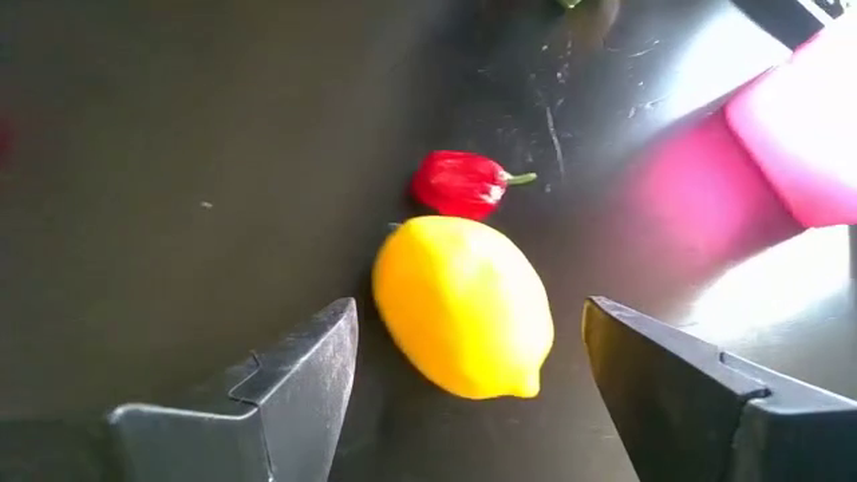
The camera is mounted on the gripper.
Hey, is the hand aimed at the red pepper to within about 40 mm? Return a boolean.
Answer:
true
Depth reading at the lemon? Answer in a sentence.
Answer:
It's about 134 mm away.
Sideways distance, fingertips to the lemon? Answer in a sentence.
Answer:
It comes to 2 mm left.
